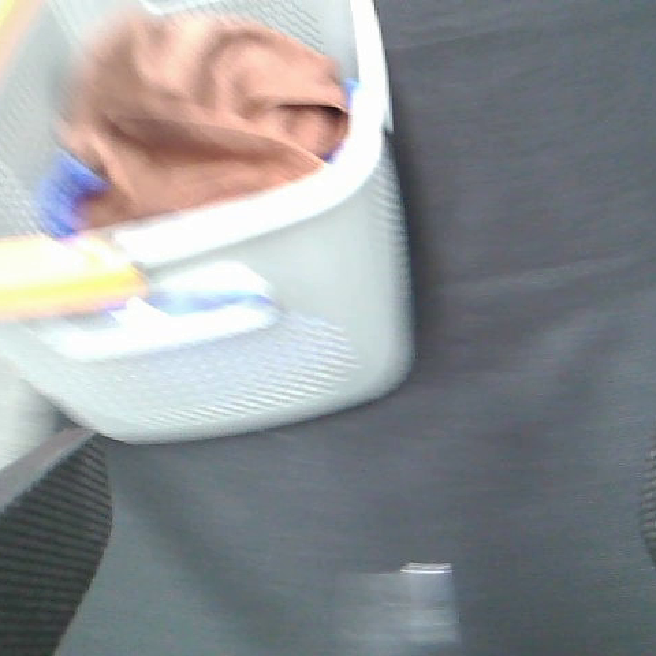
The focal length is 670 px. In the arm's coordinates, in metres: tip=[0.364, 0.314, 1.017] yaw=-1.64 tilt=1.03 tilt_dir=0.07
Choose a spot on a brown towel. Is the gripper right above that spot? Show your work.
Brown towel: pixel (201, 108)
Going straight down, the gripper lands: below the picture
Error right in the picture ≈ -0.169 m
Error up in the picture ≈ 0.374 m
Picture right, in the arm's axes = (cos(yaw), sin(yaw)) = (cos(-1.64), sin(-1.64)) = (-0.069, -0.998)
Picture up, in the arm's axes = (-sin(yaw), cos(yaw)) = (0.998, -0.069)
Move = error right × picture right + error up × picture up = -0.169 × (-0.069, -0.998) + 0.374 × (0.998, -0.069) = (0.385, 0.143) m
Target = tip + move = (0.364, 0.314) + (0.385, 0.143) = (0.749, 0.457) m
Length of the move = √(0.385² + 0.143²) = 0.411 m
Lined up (within 0.02 m)? 0.411 ≥ 0.02, so no
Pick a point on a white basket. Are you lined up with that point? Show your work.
White basket: pixel (283, 315)
Going straight down, the gripper lands: below the picture
Error right in the picture ≈ -0.081 m
Error up in the picture ≈ 0.159 m
Picture right, in the arm's axes = (cos(yaw), sin(yaw)) = (cos(-1.64), sin(-1.64)) = (-0.069, -0.998)
Picture up, in the arm's axes = (-sin(yaw), cos(yaw)) = (0.998, -0.069)
Move = error right × picture right + error up × picture up = -0.081 × (-0.069, -0.998) + 0.159 × (0.998, -0.069) = (0.164, 0.070) m
Target = tip + move = (0.364, 0.314) + (0.164, 0.070) = (0.528, 0.384) m
Length of the move = √(0.164² + 0.070²) = 0.178 m
Lined up (within 0.02 m)? 0.178 ≥ 0.02, so no
